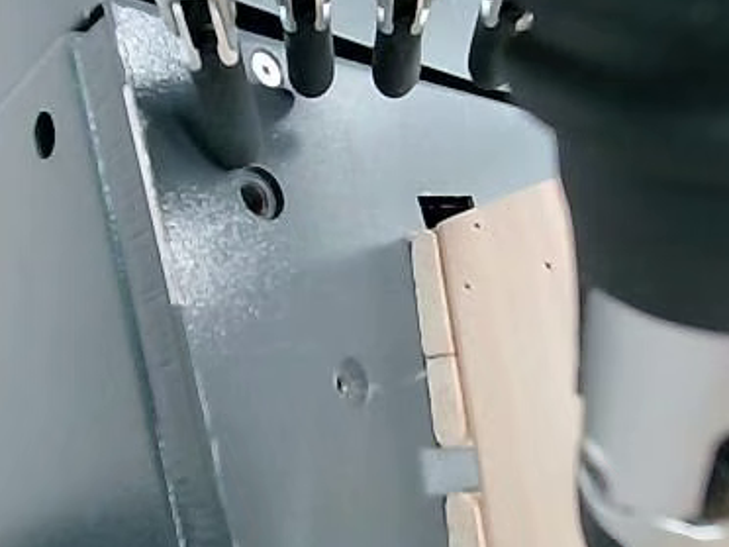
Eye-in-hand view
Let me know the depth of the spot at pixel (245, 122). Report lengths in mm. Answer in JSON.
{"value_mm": 146}

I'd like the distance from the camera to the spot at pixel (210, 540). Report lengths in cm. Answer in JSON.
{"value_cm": 12.9}

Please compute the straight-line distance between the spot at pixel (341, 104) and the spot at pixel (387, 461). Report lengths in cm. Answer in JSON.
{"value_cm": 10.6}

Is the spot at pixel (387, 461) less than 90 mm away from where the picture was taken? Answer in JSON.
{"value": false}

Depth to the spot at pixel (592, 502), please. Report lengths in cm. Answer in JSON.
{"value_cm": 8.2}

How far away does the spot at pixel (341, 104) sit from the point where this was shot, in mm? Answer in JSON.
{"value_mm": 189}

